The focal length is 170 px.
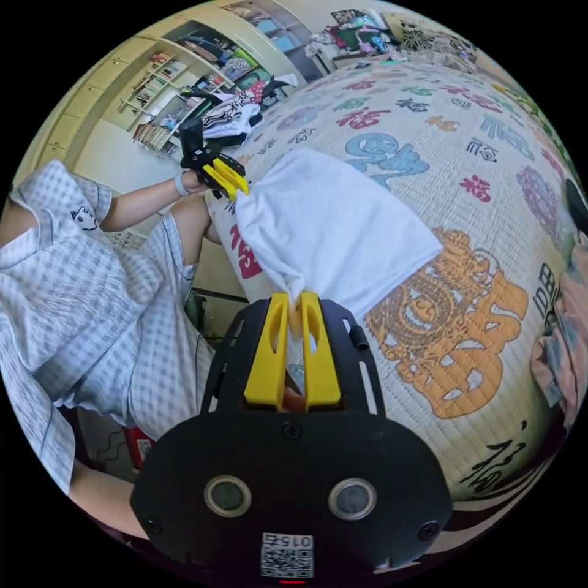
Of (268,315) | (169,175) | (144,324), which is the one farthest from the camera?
(169,175)

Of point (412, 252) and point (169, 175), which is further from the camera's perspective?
point (169, 175)

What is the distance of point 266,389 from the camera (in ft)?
0.203

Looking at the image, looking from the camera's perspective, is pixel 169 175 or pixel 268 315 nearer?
pixel 268 315

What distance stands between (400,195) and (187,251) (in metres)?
0.510

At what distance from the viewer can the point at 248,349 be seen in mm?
78

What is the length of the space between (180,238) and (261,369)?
502 mm

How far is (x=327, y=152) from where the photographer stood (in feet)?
0.794

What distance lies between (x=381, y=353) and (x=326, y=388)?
0.113 meters

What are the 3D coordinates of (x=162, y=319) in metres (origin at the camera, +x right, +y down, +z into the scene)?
(-0.244, 0.037, 0.263)

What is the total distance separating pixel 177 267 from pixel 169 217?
0.173 m

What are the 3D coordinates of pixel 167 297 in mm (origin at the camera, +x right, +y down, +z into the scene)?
(-270, -4, 308)

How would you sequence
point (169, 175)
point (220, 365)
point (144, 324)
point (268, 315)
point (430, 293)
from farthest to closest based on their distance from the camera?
point (169, 175)
point (144, 324)
point (430, 293)
point (268, 315)
point (220, 365)

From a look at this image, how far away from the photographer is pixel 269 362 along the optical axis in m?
0.073

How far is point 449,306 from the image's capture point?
0.400 feet

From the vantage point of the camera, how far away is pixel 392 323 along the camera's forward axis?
5.89 inches

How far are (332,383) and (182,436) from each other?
59 millimetres

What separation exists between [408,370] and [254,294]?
0.758ft

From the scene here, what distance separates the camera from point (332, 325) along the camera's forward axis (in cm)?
9.1

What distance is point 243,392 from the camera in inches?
2.37

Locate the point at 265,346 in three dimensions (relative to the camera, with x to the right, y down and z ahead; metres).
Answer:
(-0.014, 0.022, 0.079)

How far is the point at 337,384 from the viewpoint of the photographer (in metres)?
0.063

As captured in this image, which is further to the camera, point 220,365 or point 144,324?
point 144,324
